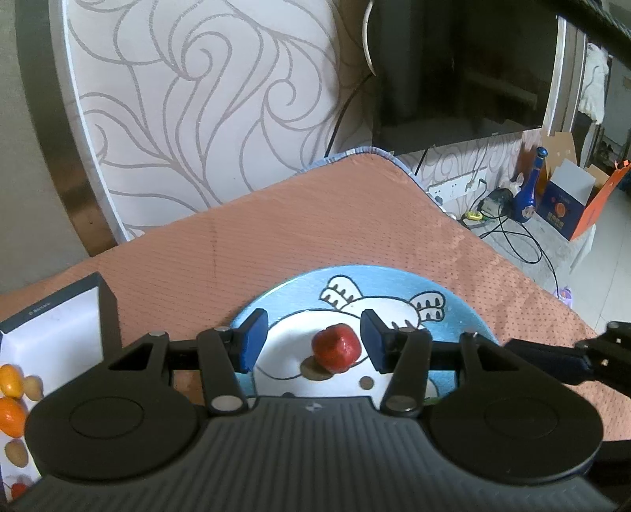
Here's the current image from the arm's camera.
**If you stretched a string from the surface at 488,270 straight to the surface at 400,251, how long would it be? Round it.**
0.10 m

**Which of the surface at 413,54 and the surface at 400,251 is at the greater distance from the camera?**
the surface at 413,54

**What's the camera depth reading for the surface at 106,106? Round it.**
0.30 m

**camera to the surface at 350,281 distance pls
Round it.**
0.24 m

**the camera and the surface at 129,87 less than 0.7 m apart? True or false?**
true

